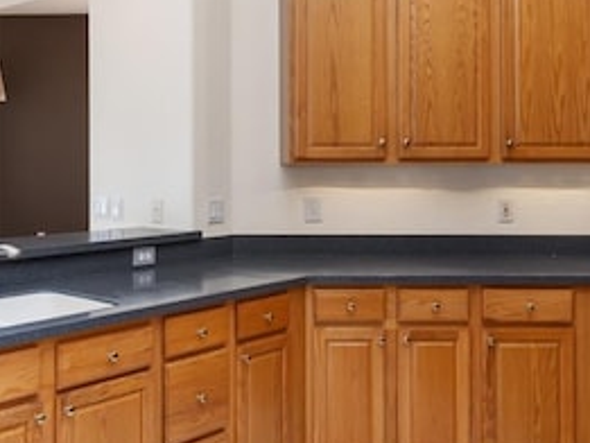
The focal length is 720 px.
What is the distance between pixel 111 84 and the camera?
3455mm

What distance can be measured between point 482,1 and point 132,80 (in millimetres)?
1608

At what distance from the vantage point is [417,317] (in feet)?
10.2

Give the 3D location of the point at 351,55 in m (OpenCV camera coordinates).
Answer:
(0.23, -0.74, 3.27)

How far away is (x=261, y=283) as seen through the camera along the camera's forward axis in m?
2.79

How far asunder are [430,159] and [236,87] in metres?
0.94

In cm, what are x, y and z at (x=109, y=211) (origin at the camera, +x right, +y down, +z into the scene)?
(-93, -5, 351)

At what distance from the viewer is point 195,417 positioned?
2558mm

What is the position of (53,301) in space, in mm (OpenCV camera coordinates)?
(-817, 274, 2360)

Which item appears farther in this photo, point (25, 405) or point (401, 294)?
point (401, 294)

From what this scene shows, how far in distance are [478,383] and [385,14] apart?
5.18 feet

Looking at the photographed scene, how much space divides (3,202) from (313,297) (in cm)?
447

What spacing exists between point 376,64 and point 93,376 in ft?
6.15

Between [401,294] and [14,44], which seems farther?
[14,44]

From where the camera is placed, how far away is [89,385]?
2.15m

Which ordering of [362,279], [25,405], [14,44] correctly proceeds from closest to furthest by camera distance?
[25,405]
[362,279]
[14,44]

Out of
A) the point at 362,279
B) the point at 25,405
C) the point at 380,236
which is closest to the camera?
the point at 25,405

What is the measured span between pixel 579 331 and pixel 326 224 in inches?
43.8

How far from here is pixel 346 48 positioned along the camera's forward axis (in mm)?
3261

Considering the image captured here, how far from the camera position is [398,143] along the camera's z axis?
10.9ft

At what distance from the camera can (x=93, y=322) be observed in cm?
211

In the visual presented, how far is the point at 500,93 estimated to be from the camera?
337 cm

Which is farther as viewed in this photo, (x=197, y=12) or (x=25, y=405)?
(x=197, y=12)
